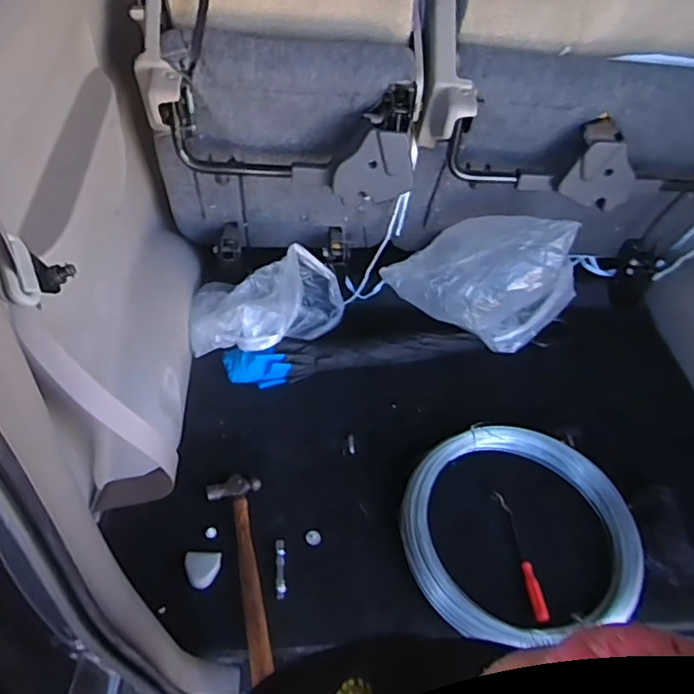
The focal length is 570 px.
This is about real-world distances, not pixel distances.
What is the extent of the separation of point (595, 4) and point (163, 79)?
29.82 inches

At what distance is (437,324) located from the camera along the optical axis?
1.299 m

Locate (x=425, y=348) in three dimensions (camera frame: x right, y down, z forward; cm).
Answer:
(17.4, 0.3, 127.5)

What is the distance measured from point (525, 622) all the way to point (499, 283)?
25.05 inches

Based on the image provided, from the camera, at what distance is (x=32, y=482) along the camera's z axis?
421 mm

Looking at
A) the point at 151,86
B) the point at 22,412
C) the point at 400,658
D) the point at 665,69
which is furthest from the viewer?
the point at 665,69

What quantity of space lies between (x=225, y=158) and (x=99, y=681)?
0.859m

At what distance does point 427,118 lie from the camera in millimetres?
1063

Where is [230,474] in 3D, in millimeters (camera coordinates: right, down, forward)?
(-217, 239, 1074)

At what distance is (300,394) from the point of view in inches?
48.97

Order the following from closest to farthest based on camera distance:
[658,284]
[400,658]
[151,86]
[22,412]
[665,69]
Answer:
[22,412] < [400,658] < [151,86] < [665,69] < [658,284]

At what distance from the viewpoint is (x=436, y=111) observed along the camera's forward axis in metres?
0.998

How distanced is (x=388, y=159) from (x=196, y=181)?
42.1 centimetres

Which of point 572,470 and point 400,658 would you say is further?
point 572,470

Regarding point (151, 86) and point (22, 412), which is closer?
point (22, 412)

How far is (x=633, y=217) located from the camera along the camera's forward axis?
4.450ft

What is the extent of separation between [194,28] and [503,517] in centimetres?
100.6

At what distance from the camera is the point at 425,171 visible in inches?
47.88

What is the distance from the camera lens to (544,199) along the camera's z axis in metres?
1.327

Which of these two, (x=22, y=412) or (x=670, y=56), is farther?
(x=670, y=56)

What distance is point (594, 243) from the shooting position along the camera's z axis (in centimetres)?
151.4

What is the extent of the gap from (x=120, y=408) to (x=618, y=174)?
0.948m

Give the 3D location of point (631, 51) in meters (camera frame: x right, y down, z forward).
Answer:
(0.525, -0.546, 1.060)
